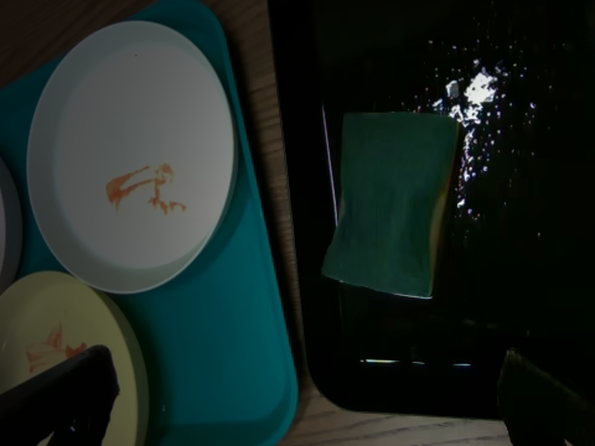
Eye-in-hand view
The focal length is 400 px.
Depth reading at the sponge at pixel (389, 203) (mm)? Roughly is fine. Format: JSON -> {"answer_mm": 200}
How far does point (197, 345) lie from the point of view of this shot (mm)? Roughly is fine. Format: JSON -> {"answer_mm": 279}
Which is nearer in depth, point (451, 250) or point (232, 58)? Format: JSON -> {"answer": "point (451, 250)"}
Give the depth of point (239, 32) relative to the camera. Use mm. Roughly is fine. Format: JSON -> {"answer_mm": 267}
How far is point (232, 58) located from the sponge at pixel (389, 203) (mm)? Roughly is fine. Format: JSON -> {"answer_mm": 151}
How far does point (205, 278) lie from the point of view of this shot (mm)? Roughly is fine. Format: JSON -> {"answer_mm": 276}
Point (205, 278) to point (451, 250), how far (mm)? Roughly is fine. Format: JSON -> {"answer_mm": 160}
